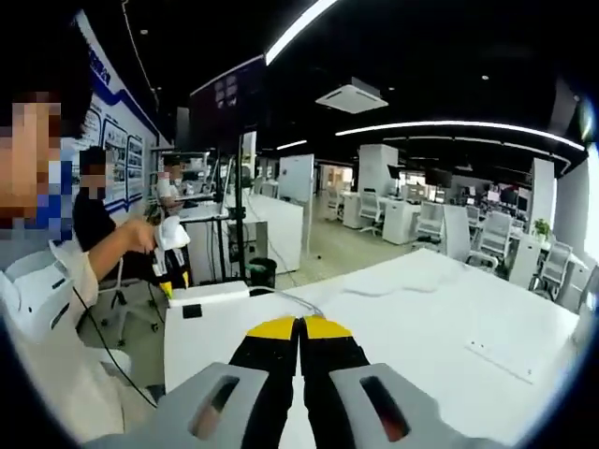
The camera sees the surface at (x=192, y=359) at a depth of 10in.
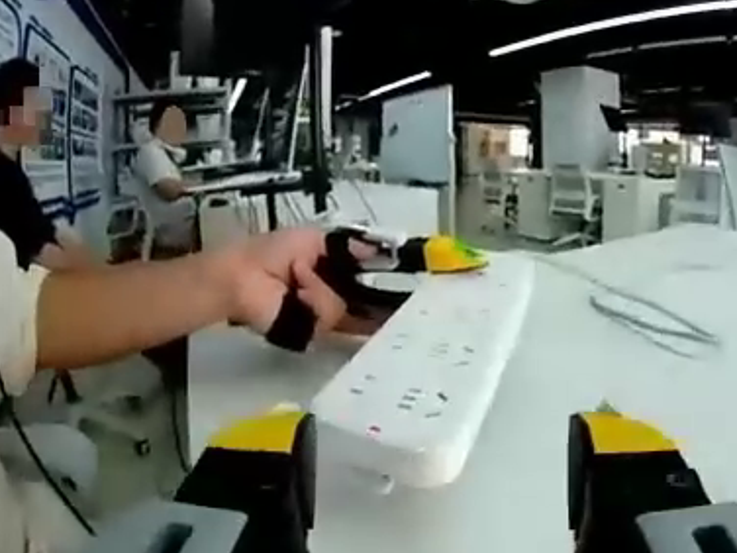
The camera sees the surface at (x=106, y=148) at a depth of 153in.
